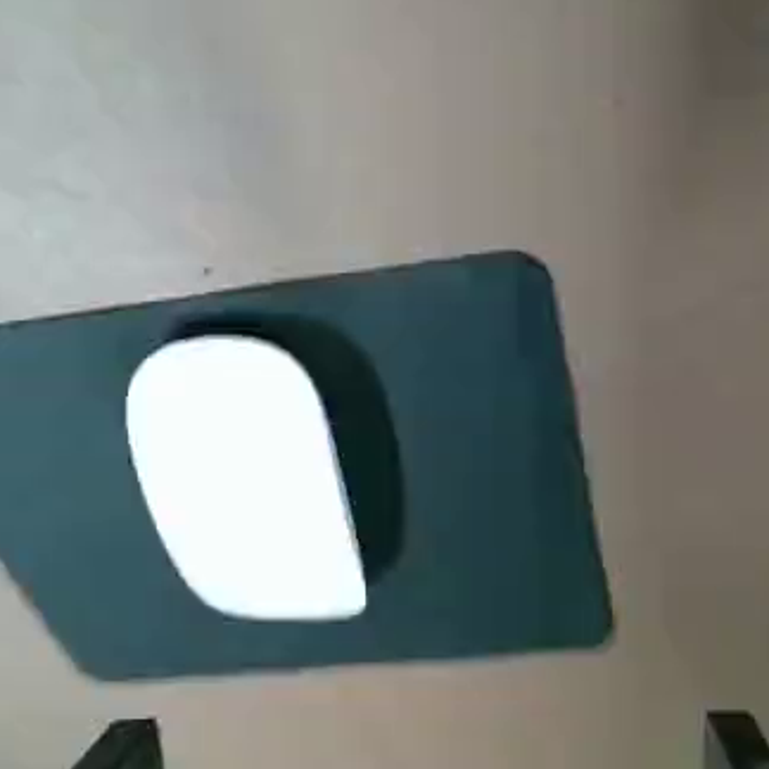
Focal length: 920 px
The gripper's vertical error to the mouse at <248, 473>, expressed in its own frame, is 21 millimeters up.
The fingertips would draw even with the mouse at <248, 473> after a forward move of 113 millimeters.
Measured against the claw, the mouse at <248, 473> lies left.
